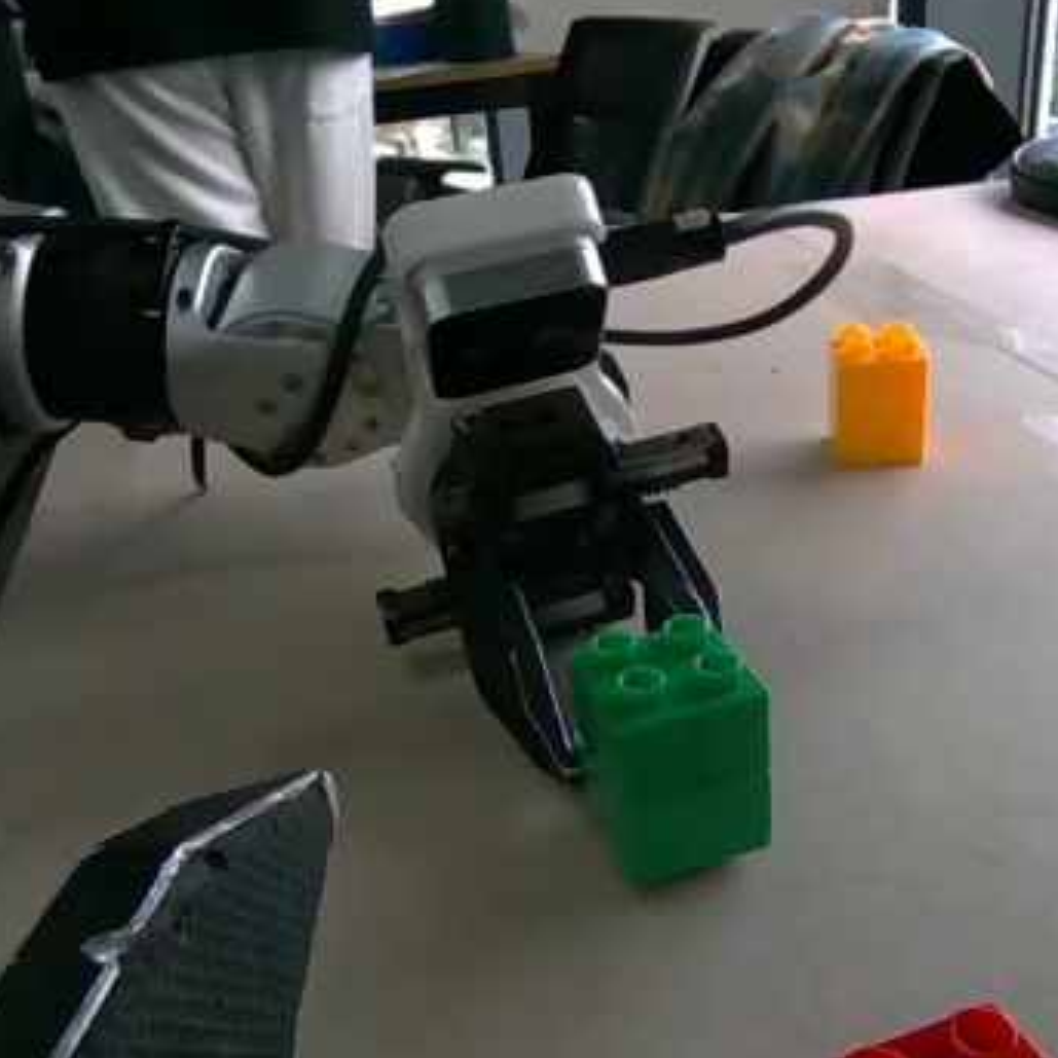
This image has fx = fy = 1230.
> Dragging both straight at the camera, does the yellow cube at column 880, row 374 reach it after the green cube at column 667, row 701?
Yes
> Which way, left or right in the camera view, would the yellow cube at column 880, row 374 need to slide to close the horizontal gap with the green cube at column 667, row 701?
Left
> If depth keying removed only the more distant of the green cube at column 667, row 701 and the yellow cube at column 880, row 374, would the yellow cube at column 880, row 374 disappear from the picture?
Yes
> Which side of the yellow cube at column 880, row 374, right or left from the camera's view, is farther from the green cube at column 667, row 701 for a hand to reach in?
Right
